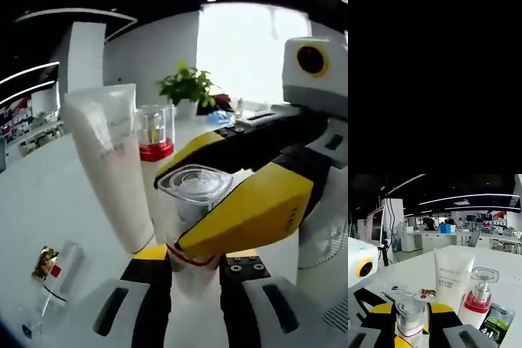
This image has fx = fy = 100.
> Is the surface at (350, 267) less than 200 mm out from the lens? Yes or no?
Yes
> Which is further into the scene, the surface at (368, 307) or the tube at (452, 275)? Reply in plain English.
That's the surface at (368, 307).
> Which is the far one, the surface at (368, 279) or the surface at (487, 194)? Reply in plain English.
I think the surface at (487, 194).
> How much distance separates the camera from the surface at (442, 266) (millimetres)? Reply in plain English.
Approximately 149 mm.
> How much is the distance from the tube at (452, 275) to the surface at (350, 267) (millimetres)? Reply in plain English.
Approximately 126 mm.
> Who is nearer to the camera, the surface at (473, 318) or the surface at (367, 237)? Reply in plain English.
That's the surface at (473, 318).
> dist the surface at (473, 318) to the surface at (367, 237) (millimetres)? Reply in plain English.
Just about 858 mm.
